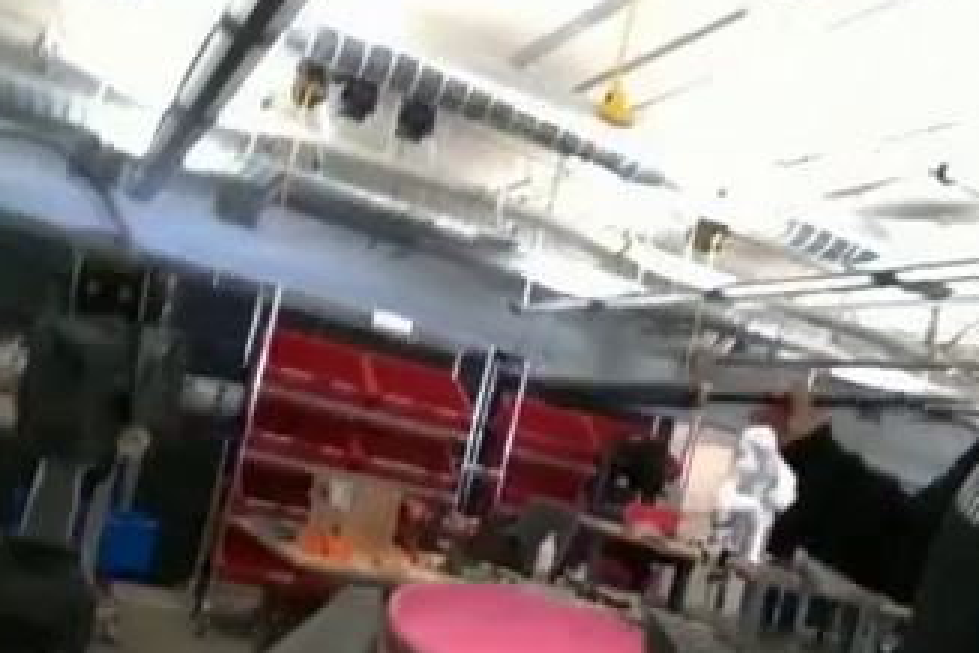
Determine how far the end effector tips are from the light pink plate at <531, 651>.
It measures 42.5 cm.
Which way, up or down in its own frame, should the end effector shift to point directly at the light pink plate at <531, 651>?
It's down.
